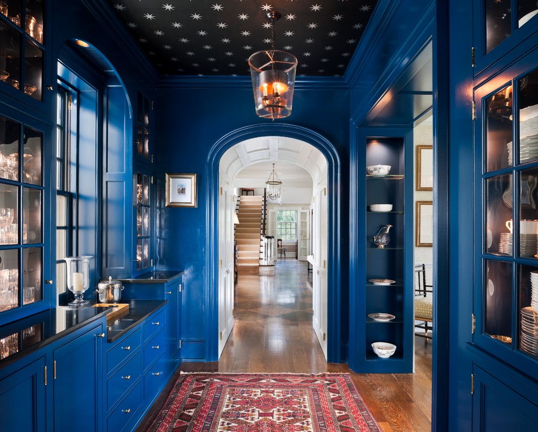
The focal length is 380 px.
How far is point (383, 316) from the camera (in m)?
3.92
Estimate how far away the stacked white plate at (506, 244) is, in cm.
141.6
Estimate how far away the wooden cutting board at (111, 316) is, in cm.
285.3
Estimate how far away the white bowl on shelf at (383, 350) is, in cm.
384.8
